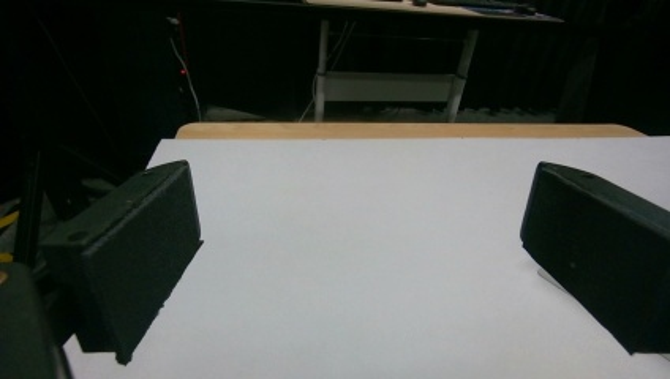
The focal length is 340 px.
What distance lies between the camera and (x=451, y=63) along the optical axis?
229.2cm

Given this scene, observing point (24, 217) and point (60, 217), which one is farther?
point (60, 217)

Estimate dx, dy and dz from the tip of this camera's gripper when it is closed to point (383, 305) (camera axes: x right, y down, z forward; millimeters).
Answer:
(24, 75, 126)

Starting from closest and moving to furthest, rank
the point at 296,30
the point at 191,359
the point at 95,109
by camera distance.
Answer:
the point at 191,359
the point at 95,109
the point at 296,30

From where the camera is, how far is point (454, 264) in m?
0.28

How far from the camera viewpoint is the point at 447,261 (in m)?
0.28

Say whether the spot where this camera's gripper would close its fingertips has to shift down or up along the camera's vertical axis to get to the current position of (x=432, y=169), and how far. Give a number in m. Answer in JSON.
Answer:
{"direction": "up", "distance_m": 0.030}

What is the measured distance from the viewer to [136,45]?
1243 mm

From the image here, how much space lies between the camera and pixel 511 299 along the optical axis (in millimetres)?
253

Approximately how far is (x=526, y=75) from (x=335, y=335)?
114.15 inches

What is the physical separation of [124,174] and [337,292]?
1.42 meters

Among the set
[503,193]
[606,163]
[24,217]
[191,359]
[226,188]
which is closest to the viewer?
[191,359]

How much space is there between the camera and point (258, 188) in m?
0.35

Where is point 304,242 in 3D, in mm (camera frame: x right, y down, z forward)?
(-24, 45, 287)

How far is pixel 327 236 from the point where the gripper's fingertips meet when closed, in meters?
0.19

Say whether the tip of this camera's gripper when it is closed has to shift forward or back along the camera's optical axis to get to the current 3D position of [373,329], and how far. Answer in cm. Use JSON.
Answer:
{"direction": "forward", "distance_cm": 11.0}

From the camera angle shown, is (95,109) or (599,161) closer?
(599,161)

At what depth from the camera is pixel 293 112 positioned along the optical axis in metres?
2.12

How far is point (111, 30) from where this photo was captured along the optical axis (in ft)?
3.89

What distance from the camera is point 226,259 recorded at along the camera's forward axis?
263 millimetres

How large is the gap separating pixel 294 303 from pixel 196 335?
0.209 feet

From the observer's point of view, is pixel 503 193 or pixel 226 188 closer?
pixel 226 188

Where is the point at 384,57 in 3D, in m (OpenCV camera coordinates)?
(0.325, -0.829, 2.157)

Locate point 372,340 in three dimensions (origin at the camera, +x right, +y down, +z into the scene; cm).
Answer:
(2.4, 9.6, 21.5)

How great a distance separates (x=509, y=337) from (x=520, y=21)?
132.6cm

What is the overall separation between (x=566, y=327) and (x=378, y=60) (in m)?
2.13

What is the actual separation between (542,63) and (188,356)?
301.5cm
